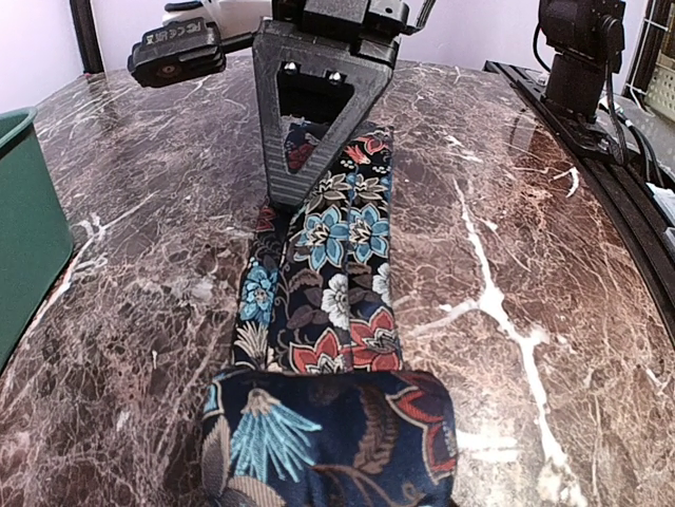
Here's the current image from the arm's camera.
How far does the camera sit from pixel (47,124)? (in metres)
0.338
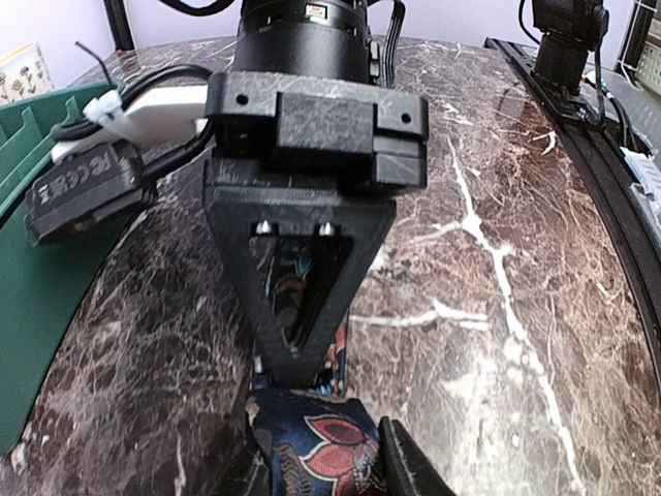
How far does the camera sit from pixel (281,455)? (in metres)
0.074
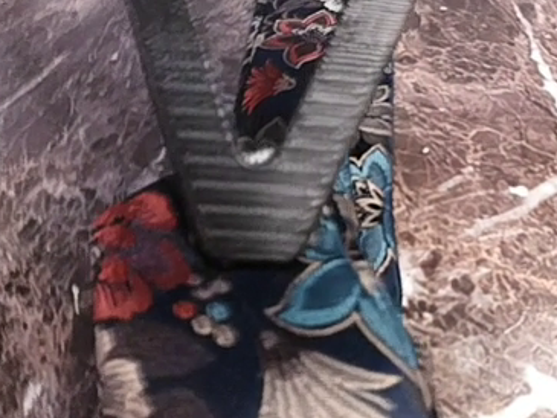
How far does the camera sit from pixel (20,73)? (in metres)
0.206
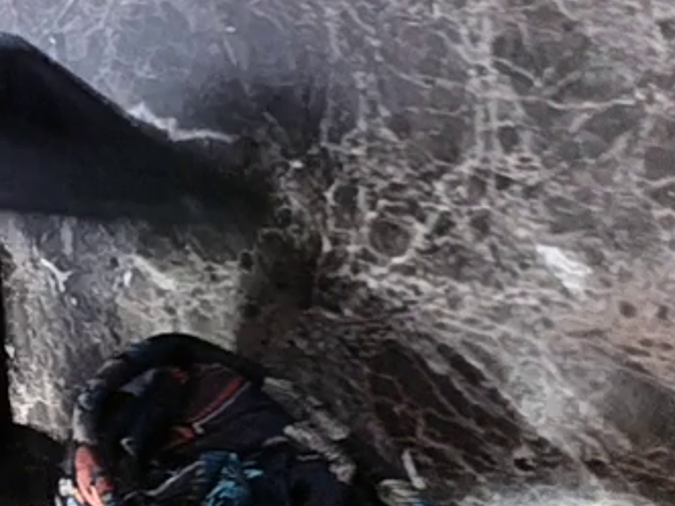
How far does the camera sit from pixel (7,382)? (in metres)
0.156
